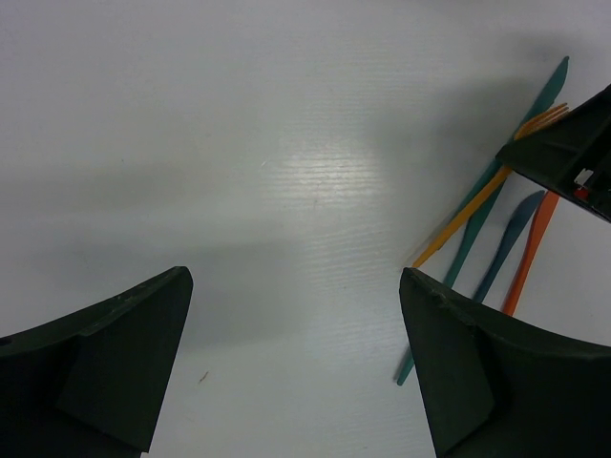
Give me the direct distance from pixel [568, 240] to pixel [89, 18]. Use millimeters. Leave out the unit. 396
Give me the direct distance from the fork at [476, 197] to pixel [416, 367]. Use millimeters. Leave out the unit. 203
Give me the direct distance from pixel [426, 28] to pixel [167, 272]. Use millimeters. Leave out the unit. 256
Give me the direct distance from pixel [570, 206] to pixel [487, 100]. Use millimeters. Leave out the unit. 117
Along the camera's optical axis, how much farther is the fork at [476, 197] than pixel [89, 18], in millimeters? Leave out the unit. 58
